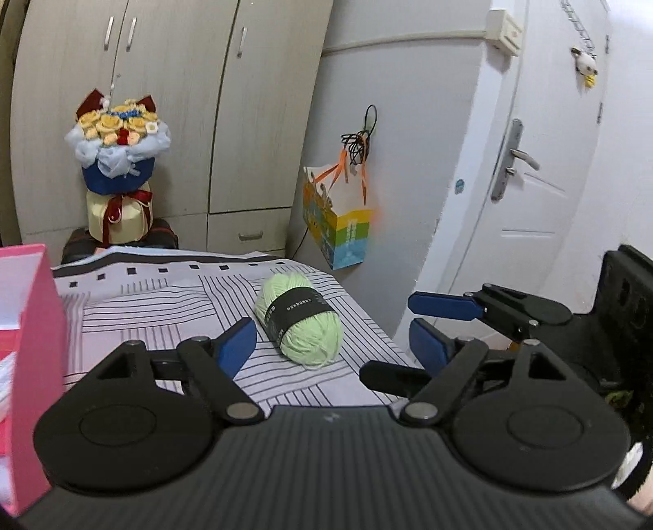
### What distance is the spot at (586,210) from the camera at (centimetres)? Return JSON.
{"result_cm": 100.9}

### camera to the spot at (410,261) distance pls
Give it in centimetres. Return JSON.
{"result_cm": 72.9}

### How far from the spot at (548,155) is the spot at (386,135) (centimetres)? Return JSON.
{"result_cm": 53.4}

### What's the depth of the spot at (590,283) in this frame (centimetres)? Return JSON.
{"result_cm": 101.3}

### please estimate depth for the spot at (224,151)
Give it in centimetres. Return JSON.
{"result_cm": 92.6}

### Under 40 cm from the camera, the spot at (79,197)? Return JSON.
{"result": false}

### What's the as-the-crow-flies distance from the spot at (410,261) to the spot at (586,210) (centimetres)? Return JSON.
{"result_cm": 102.9}

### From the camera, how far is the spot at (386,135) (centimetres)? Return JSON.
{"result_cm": 76.3}

